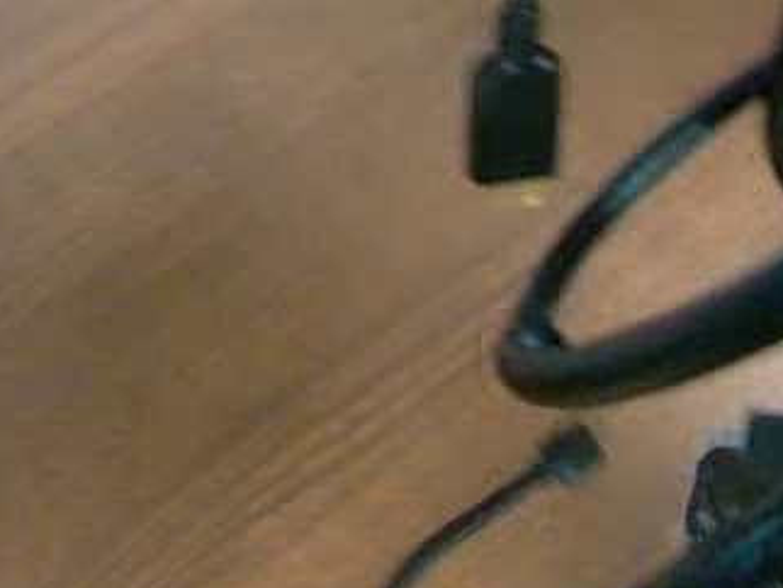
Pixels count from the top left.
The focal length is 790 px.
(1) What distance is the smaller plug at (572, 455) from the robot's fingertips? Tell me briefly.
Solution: Measured at the fingertips, my distance to the smaller plug at (572, 455) is 29.7 cm.
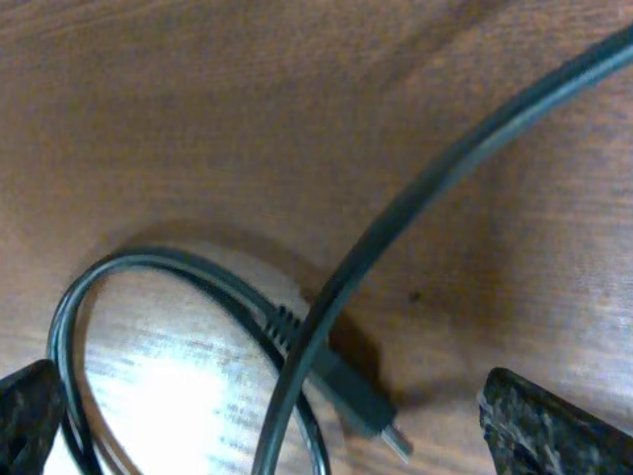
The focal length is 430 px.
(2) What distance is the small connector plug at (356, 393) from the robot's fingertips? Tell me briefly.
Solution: Measured at the fingertips, my distance to the small connector plug at (356, 393) is 3.9 cm.
